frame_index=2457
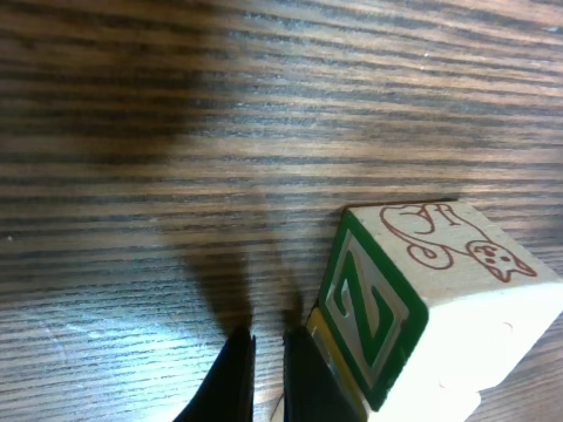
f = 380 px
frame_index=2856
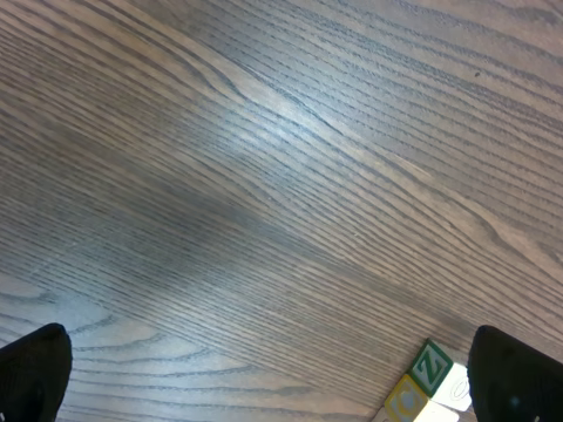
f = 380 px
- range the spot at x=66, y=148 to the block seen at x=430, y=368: 27 centimetres
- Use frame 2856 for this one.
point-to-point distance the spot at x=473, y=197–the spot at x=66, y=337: 25 centimetres
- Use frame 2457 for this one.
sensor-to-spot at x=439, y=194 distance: 9 centimetres
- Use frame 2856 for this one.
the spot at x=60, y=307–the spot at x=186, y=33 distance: 17 centimetres
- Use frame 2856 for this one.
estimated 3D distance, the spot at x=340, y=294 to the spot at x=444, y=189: 10 centimetres
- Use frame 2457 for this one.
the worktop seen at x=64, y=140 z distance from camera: 5 centimetres
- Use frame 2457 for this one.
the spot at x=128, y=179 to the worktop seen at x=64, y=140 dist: 1 centimetre
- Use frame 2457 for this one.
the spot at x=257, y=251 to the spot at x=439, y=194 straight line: 4 centimetres
